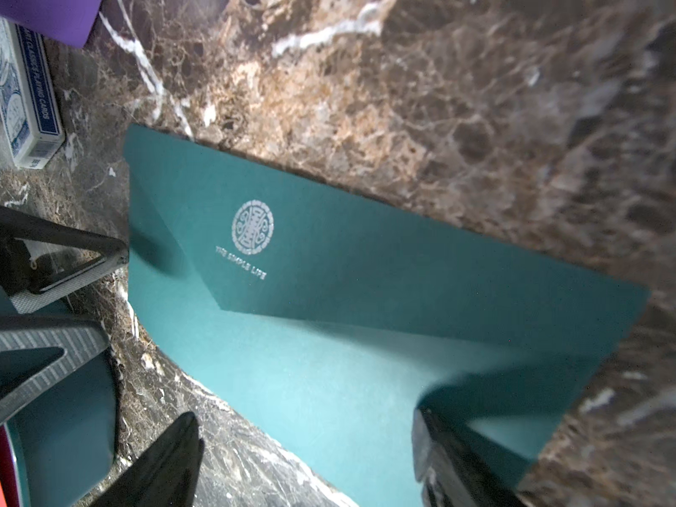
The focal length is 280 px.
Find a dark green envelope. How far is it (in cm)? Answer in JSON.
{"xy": [335, 309], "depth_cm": 10.7}
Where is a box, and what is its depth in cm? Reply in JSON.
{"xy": [14, 44], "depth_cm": 19.8}
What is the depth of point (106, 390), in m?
0.227
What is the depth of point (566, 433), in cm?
7.6
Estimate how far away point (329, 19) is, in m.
0.093
